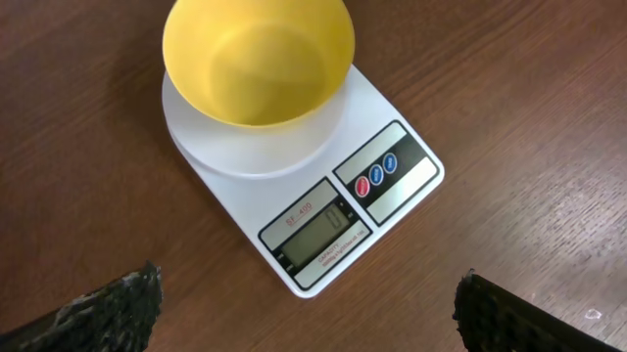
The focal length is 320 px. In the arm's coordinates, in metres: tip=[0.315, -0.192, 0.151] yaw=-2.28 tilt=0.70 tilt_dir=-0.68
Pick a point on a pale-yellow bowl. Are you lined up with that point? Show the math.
Pale-yellow bowl: pixel (257, 60)
Where the gripper would land, going straight down: (316, 270)
Offset right in the image ≈ -0.046 m
Offset up in the image ≈ 0.155 m
Image right, in the arm's axes = (cos(yaw), sin(yaw)) = (cos(-2.28), sin(-2.28)) = (-0.651, -0.759)
Image up, in the arm's axes = (-sin(yaw), cos(yaw)) = (0.759, -0.651)
Move = offset right × image right + offset up × image up = -0.046 × (-0.651, -0.759) + 0.155 × (0.759, -0.651) = (0.148, -0.066) m
Target = tip + move = (0.315, -0.192) + (0.148, -0.066) = (0.463, -0.258) m
Distance to move = √(0.148² + (-0.066)²) = 0.162 m
Lined up (within 0.02 m)? 0.162 ≥ 0.02, so no
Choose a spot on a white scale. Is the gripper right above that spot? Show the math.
White scale: pixel (393, 186)
Where the gripper would land, going straight down: (316, 270)
Offset right in the image ≈ 0.059 m
Offset up in the image ≈ 0.064 m
Image right, in the arm's axes = (cos(yaw), sin(yaw)) = (cos(-2.28), sin(-2.28)) = (-0.651, -0.759)
Image up, in the arm's axes = (-sin(yaw), cos(yaw)) = (0.759, -0.651)
Move = offset right × image right + offset up × image up = 0.059 × (-0.651, -0.759) + 0.064 × (0.759, -0.651) = (0.010, -0.086) m
Target = tip + move = (0.315, -0.192) + (0.010, -0.086) = (0.325, -0.278) m
Distance to move = √(0.010² + (-0.086)²) = 0.087 m
Lined up (within 0.02 m)? 0.087 ≥ 0.02, so no
